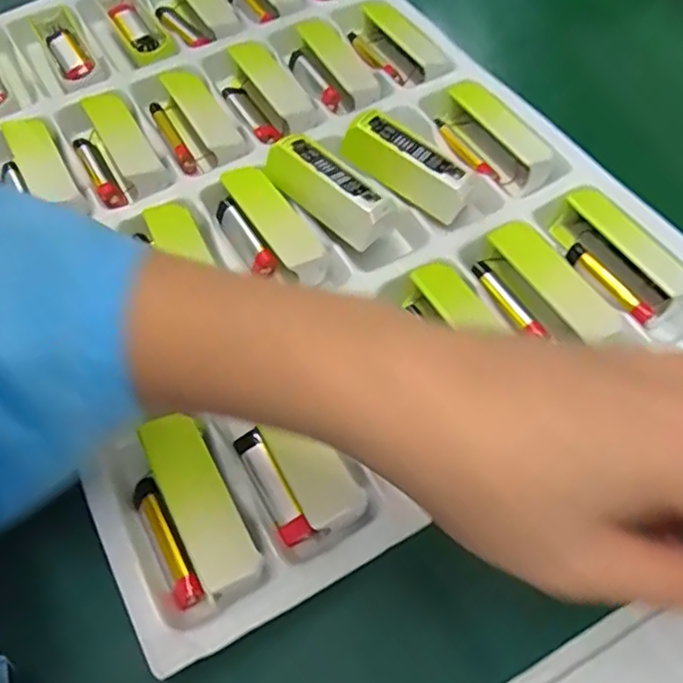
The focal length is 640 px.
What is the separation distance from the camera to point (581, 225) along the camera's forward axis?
0.358 meters

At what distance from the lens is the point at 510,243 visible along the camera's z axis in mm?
339

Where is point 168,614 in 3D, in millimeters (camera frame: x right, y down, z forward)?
(-70, 111, 259)

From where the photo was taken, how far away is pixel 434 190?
35.2cm

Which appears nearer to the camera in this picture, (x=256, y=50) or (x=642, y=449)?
(x=642, y=449)

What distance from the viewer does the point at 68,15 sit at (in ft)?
1.440

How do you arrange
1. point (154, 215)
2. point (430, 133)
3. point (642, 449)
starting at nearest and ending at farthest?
point (642, 449), point (154, 215), point (430, 133)

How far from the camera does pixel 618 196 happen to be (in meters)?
0.361

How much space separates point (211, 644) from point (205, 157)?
0.886ft

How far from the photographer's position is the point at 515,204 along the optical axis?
0.351m

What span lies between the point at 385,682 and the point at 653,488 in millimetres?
154

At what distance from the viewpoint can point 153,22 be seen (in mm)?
448

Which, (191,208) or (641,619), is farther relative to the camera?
(191,208)

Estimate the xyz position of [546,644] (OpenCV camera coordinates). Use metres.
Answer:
(0.082, 0.121, 0.254)

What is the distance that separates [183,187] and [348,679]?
264 millimetres

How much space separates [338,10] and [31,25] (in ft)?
0.722

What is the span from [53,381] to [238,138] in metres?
0.240

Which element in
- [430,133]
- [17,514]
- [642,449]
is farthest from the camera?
[430,133]

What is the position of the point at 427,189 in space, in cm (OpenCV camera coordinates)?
(4.7, -8.4, 35.3)

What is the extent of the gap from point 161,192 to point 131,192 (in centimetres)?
2.7

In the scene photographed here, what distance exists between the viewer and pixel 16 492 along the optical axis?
8.84 inches

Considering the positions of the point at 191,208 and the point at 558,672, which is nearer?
the point at 558,672

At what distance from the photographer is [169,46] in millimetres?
430
